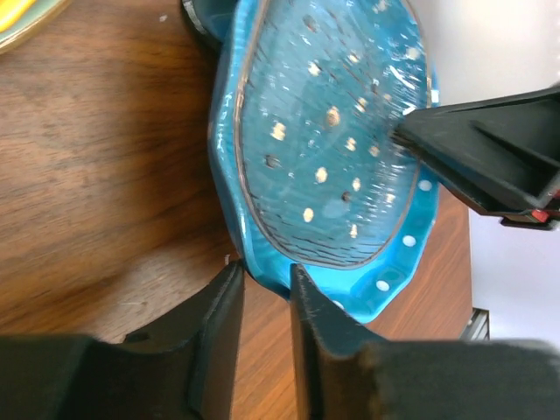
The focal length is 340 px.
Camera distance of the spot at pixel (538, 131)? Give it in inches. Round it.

Estimated at 7 inches.

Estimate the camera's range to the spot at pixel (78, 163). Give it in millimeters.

Looks like 144 millimeters.

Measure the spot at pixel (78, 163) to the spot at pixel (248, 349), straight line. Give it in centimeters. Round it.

Best guess: 15 centimeters.

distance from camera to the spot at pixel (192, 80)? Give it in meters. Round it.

About 0.18 meters from the camera.

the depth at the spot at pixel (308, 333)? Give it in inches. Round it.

Approximately 3 inches.

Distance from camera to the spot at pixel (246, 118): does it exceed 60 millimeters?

Yes.

